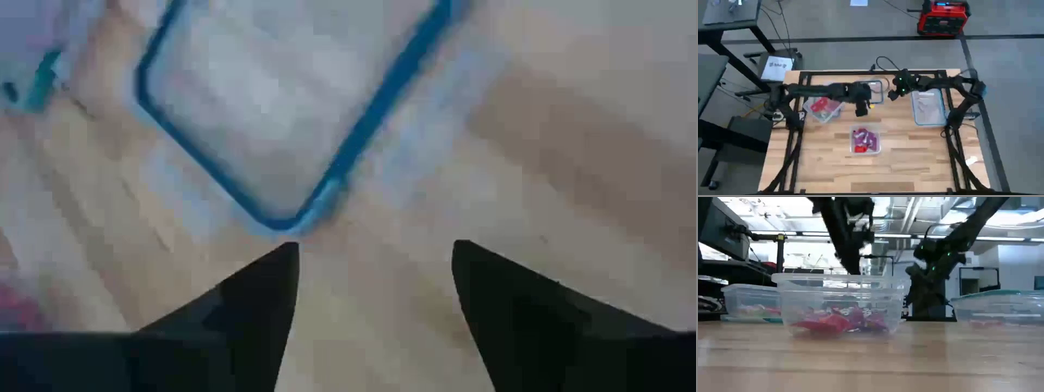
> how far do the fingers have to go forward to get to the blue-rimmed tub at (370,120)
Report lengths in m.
Around 0.068 metres
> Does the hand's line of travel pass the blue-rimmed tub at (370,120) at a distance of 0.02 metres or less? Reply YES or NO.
NO
